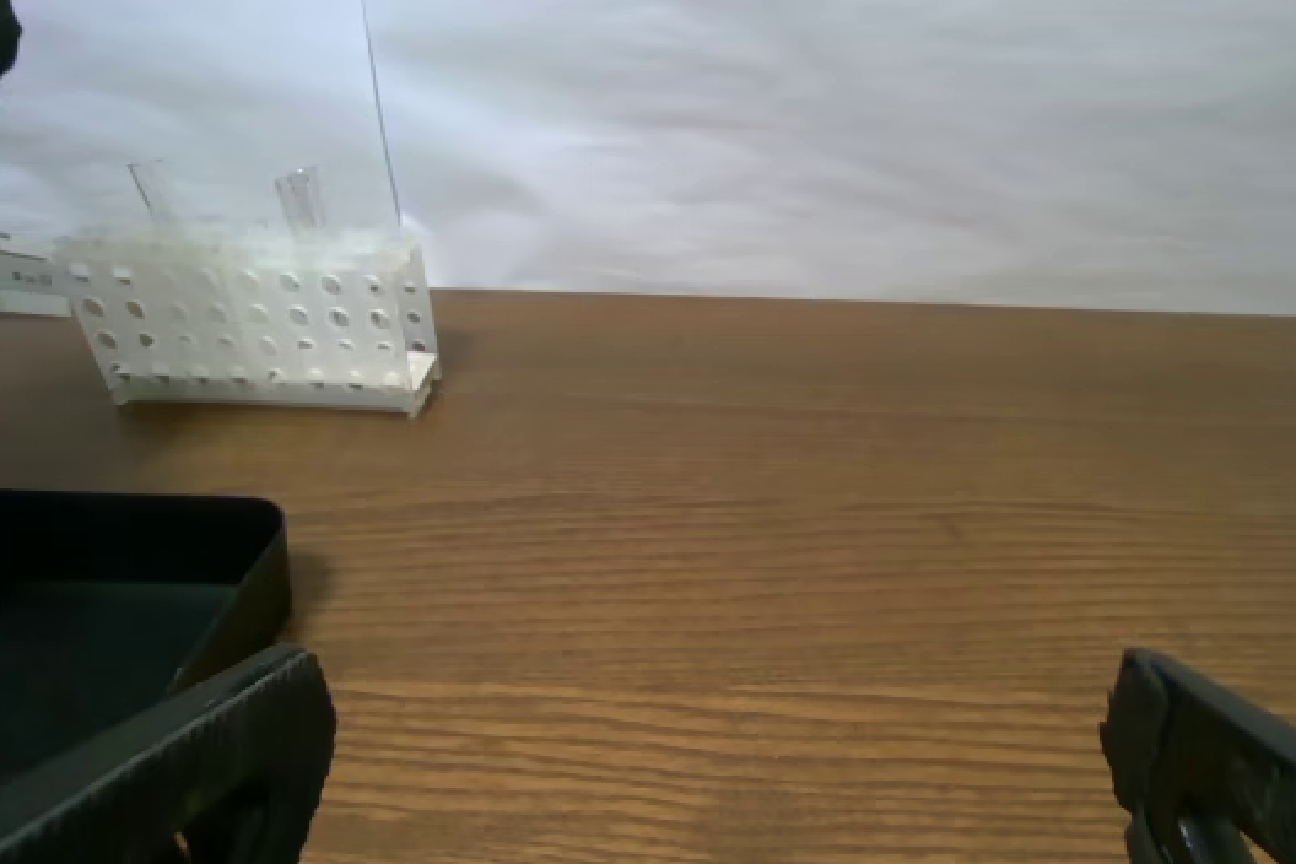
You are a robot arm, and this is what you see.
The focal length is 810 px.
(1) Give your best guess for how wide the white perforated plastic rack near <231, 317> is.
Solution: 9.3 cm
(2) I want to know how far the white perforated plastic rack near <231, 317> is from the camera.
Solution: 43.2 cm
